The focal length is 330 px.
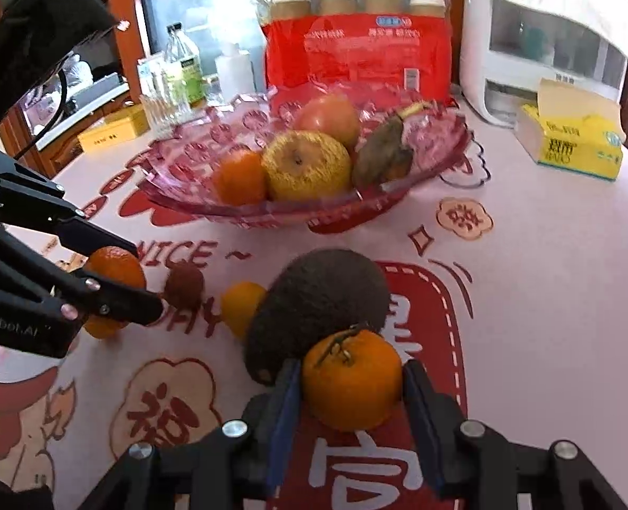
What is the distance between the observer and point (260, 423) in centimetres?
7.9

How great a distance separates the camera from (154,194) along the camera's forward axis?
0.629 feet

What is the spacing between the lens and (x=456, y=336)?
0.171m

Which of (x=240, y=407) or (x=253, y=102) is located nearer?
(x=240, y=407)

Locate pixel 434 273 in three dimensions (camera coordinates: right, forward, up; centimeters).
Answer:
(8.2, 20.9, -1.2)

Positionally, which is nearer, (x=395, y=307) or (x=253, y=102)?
(x=395, y=307)

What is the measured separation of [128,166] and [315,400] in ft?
1.581

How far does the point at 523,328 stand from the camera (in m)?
0.167

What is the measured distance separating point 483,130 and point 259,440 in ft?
1.521

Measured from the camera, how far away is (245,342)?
0.149 m

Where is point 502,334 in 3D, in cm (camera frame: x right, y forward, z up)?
(11.4, 16.7, -4.7)

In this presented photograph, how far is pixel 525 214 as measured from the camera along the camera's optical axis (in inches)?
9.66

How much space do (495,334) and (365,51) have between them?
16.23 inches

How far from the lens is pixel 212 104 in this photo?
1.850 feet

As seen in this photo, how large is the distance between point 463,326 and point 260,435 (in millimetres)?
145

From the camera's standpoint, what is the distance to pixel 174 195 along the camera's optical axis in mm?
224

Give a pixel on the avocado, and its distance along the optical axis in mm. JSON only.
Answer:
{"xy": [316, 305], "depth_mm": 141}

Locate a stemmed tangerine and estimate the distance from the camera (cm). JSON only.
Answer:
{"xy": [351, 377], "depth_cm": 9.6}

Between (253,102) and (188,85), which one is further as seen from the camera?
(188,85)
